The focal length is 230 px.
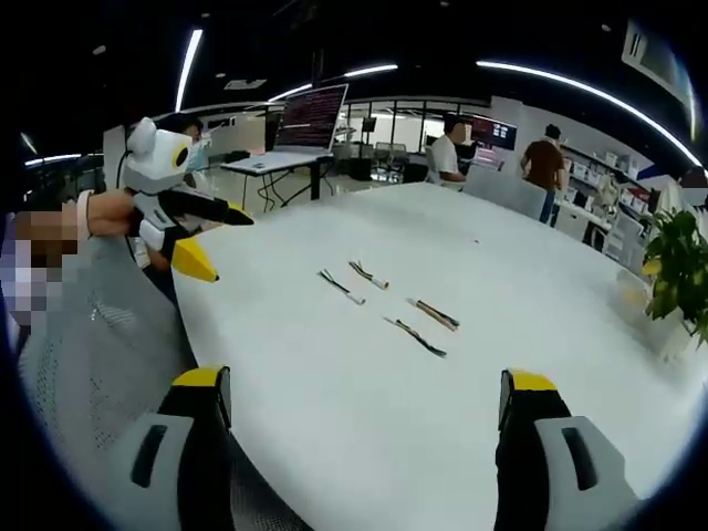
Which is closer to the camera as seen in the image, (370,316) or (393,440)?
(393,440)

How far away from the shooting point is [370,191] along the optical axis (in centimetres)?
89.7

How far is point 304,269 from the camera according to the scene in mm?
393

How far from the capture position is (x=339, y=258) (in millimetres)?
431

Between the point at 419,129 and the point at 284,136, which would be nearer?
the point at 284,136

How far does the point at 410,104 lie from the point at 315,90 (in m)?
6.009

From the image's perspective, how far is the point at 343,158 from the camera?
517.5cm

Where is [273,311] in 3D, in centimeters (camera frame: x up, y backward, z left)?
(-5.5, -30.1, 11.8)

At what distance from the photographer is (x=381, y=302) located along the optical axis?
0.332 m

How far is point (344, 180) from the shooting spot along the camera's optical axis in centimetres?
476.7

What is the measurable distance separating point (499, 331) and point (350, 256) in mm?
292

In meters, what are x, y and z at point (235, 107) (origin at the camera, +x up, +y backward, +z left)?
(4.107, -4.191, 3.158)

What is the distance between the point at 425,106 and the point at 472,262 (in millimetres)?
6299

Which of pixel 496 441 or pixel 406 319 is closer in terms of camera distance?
pixel 496 441

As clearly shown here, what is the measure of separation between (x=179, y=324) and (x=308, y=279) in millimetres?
218

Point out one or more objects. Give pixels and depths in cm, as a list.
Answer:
- lit screen (310, 117): 67.7 cm

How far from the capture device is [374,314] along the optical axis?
309mm

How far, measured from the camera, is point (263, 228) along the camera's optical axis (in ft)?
1.781
